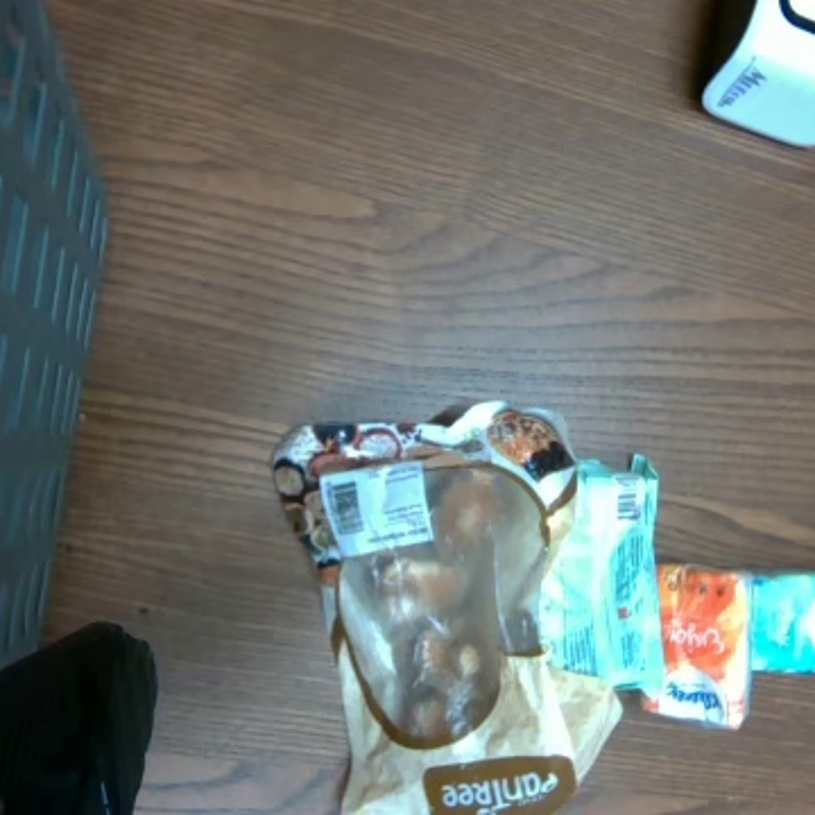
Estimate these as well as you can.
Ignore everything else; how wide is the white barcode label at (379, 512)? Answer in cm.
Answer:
It measures about 4.8 cm.
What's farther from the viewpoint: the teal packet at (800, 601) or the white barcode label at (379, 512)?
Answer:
The farther one is the teal packet.
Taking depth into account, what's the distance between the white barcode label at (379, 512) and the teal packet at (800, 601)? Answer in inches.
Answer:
9.3 in
